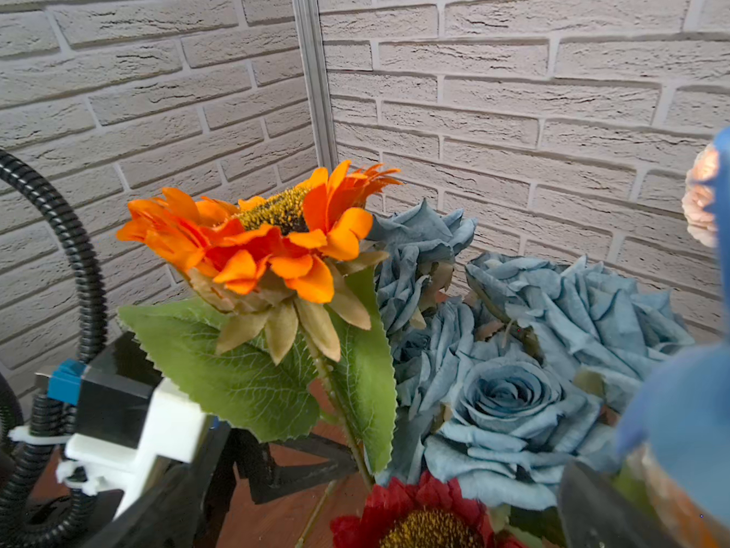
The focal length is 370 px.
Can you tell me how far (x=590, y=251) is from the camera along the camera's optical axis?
1.835 feet

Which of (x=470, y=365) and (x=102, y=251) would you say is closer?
(x=470, y=365)

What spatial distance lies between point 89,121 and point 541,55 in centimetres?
64.7

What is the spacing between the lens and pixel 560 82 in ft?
1.60

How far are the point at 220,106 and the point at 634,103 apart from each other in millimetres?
647

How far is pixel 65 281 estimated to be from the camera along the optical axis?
59.3 centimetres

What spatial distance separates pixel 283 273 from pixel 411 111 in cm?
64.7

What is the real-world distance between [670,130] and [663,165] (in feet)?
0.13

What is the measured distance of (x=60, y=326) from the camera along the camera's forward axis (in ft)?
2.00

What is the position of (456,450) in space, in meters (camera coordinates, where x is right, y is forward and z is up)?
(0.039, 0.154, -0.070)

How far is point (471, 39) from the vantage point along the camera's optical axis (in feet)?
1.79

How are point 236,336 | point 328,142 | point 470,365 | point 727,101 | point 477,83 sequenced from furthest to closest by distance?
point 328,142 → point 477,83 → point 727,101 → point 470,365 → point 236,336

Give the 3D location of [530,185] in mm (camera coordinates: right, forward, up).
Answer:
(267, 583, 133)

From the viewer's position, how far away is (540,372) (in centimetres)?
15.8

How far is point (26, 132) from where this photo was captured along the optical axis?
19.87 inches

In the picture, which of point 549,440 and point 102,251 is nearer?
point 549,440

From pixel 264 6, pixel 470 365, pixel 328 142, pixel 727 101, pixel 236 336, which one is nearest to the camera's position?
pixel 236 336

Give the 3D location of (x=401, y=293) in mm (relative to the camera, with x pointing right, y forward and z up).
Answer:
(18, 182, -9)

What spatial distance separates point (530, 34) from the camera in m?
0.49

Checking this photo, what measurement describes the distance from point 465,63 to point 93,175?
59.4 centimetres

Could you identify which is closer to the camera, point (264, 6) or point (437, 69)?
point (437, 69)

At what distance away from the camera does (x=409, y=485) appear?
0.16 meters

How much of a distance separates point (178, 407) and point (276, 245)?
0.07 m
